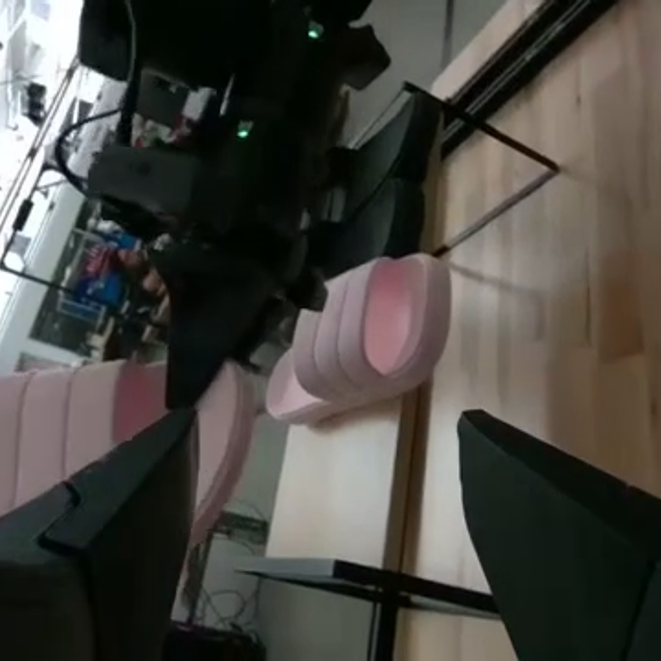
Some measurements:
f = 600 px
### The gripper needs to line up with the pink slide at <362, 357>; what side-to-side move does that take?
Best guess: 4.2 cm to the right.

### How far must you still advance to be level with the pink slide at <362, 357>?
The pink slide at <362, 357>: 27.3 cm.

